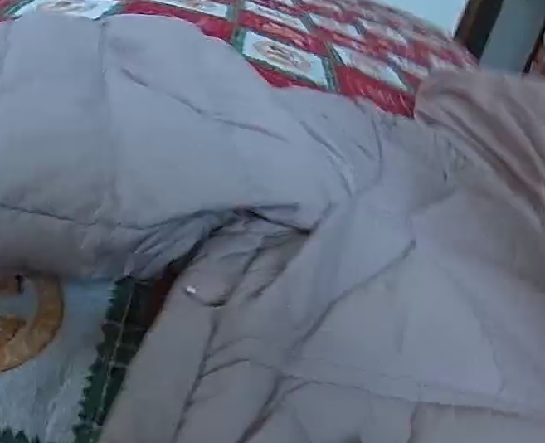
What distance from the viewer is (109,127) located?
17.3cm

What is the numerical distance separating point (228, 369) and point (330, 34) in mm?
563

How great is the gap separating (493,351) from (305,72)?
0.30 m

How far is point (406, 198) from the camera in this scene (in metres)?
0.22

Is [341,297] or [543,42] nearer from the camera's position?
[341,297]

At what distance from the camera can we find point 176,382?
0.10 m

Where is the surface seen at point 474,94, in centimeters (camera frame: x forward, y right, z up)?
(35.2, 15.4, 9.6)

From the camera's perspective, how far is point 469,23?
6.861ft

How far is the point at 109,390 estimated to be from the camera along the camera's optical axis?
0.12 metres

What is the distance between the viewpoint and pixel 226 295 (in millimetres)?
130

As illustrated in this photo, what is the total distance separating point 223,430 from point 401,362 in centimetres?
5.9

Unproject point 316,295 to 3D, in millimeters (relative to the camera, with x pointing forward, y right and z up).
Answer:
(138, 12, -20)

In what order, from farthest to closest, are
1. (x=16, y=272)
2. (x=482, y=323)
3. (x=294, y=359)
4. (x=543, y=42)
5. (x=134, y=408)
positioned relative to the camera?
(x=543, y=42), (x=482, y=323), (x=16, y=272), (x=294, y=359), (x=134, y=408)

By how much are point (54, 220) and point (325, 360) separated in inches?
3.21

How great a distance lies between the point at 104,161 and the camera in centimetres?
15.6

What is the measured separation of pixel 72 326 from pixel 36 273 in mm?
23

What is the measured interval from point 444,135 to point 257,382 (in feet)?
0.93

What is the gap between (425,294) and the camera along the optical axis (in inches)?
6.45

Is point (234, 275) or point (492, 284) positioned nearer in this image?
point (234, 275)

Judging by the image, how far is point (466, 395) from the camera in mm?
133

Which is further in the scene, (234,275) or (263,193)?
(263,193)

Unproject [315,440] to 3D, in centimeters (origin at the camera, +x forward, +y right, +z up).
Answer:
(10.4, 1.1, -4.7)

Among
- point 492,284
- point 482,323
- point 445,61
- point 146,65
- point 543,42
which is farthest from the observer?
point 543,42
